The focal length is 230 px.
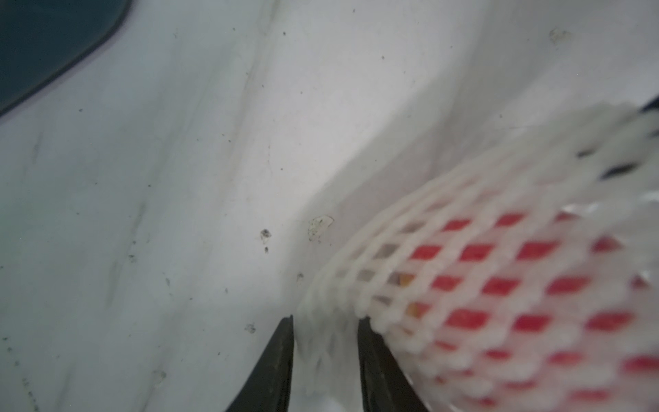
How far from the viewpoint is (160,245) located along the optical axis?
0.100 meters

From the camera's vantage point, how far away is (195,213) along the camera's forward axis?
100 millimetres

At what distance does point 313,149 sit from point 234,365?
9.6 cm

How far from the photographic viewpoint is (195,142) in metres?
0.100

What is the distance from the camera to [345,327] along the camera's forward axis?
3.97 inches

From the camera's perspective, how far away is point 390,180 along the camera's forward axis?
0.338ft

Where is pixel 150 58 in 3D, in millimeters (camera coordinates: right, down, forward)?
(-76, -57, 99)

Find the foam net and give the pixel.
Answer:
[499, 199]

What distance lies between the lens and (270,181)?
10.1 centimetres

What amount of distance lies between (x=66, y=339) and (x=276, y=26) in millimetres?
156

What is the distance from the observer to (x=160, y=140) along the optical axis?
0.100 meters

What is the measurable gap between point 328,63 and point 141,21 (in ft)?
0.271

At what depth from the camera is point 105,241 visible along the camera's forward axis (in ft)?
0.326

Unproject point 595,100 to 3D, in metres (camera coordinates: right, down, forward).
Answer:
(0.124, -0.043, 0.105)

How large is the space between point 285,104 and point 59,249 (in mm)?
113

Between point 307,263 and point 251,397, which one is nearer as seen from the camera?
point 251,397
